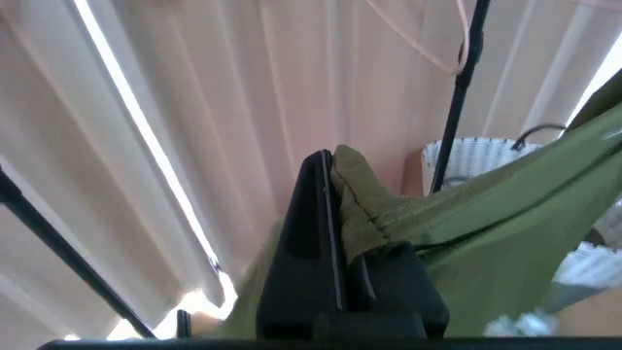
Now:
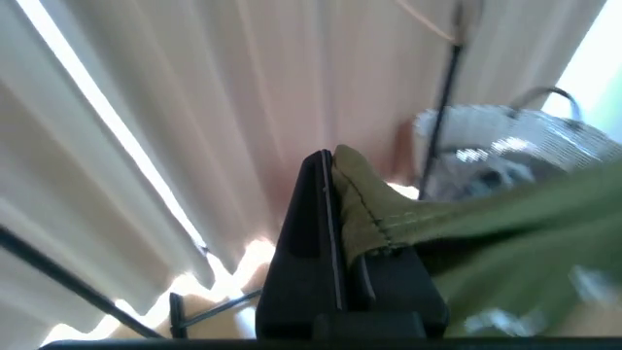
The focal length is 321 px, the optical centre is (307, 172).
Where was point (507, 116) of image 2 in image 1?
[512, 148]
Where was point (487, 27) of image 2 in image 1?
[491, 67]
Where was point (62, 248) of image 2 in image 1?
[86, 255]
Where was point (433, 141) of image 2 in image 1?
[442, 171]
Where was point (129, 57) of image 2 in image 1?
[169, 81]
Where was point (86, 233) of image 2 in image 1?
[109, 242]
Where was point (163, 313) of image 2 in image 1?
[171, 330]
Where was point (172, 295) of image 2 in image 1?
[180, 312]
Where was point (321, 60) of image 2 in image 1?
[338, 90]
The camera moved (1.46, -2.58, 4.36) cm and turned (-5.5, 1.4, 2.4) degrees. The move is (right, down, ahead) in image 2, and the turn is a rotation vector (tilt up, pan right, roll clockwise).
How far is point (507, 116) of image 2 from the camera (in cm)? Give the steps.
Match in image 1: (512, 148)
Lens distortion: small
With the camera's turn undone = (512, 148) rotated by (5.5, -1.4, -2.4) degrees = (502, 109)
Parallax in y = 109 - 116 = -7 px, too small to triangulate
Depth ~ 82.0 cm
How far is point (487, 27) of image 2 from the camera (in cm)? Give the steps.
Match in image 1: (491, 67)
Lens distortion: small
With the camera's turn undone = (491, 67) rotated by (5.5, -1.4, -2.4) degrees = (482, 26)
Parallax in x = 482 - 487 = -5 px, too small to triangulate
Depth ~ 80.8 cm
